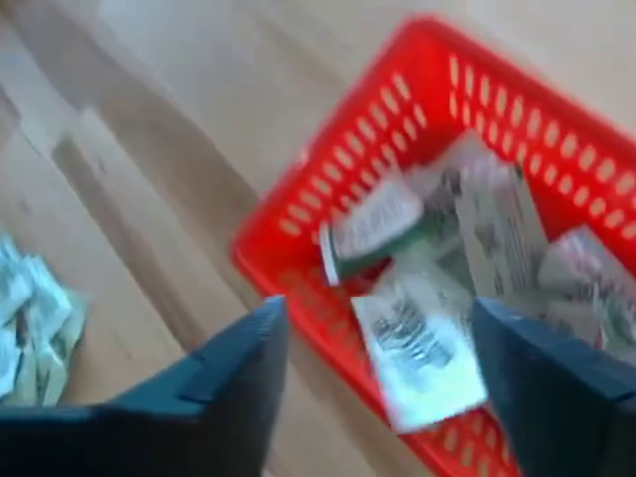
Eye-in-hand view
Relative to the hand, does the basket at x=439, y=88 fall on the left or right?

Right.

fingertips to the basket, forward component along the gripper's axis only? Roughly is fine. Spell it out.

Ninety-two millimetres.

